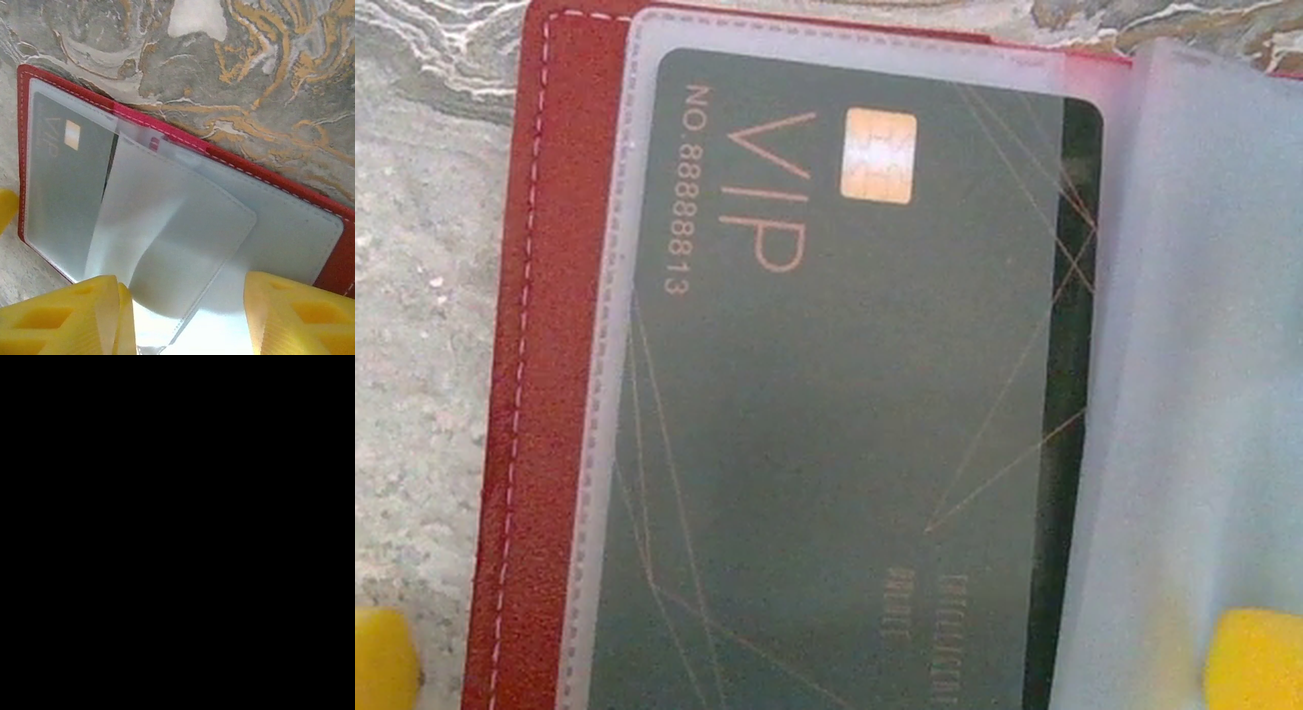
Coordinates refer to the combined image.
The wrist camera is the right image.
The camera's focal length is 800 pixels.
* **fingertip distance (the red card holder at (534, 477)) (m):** 0.039
